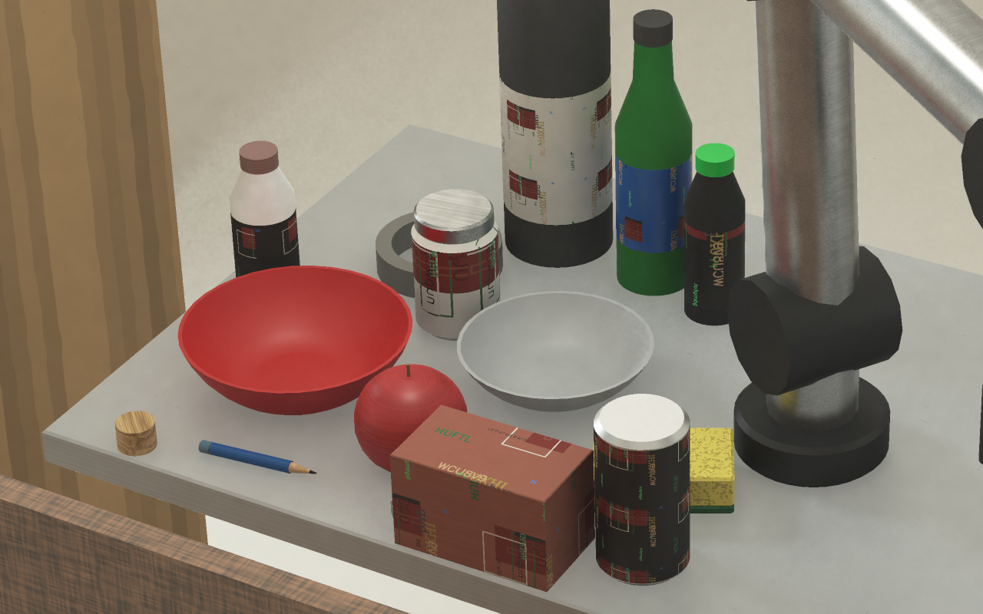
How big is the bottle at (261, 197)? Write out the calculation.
Real size ≈ 10.1 cm
Opposite edges: (257, 141), (267, 268)
Size in the image = √((267 − 257)² + (268 − 141)²) = 127 px
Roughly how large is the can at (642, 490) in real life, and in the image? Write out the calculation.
Real size ≈ 13.4 cm
Opposite edges: (642, 394), (642, 585)
Size in the image = 585 − 394 = 191 px
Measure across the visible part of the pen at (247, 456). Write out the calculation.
Real size ≈ 9.4 cm
Opposite edges: (198, 445), (316, 473)
Size in the image = √((316 − 198)² + (473 − 445)²) = 121 px
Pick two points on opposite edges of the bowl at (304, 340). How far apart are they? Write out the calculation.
Real size ≈ 17.3 cm
Opposite edges: (178, 340), (408, 340)
Size in the image = 408 − 178 = 230 px
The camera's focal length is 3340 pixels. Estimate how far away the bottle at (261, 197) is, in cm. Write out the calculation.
Depth = focal length × real size ÷ size in the image = 3340 × 10.1 ÷ 127 = 265.6 cm
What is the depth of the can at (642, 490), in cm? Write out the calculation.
Depth = focal length × real size ÷ size in the image = 3340 × 13.4 ÷ 191 = 234.3 cm
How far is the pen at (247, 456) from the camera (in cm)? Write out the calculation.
Depth = focal length × real size ÷ size in the image = 3340 × 9.4 ÷ 121 = 259.5 cm
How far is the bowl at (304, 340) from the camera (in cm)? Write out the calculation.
Depth = focal length × real size ÷ size in the image = 3340 × 17.3 ÷ 230 = 251.2 cm
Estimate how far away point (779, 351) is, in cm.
235.7
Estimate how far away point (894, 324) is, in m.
2.378
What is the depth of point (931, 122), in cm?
427.8
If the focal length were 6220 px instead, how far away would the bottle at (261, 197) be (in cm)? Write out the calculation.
Depth = focal length × real size ÷ size in the image = 6220 × 10.1 ÷ 127 = 494.7 cm
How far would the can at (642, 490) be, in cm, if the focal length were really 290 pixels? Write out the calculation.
Depth = focal length × real size ÷ size in the image = 290 × 13.4 ÷ 191 = 20.3 cm
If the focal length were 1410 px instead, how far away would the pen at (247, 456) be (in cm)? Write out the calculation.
Depth = focal length × real size ÷ size in the image = 1410 × 9.4 ÷ 121 = 109.5 cm
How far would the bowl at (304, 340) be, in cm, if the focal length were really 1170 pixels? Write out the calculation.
Depth = focal length × real size ÷ size in the image = 1170 × 17.3 ÷ 230 = 88.0 cm
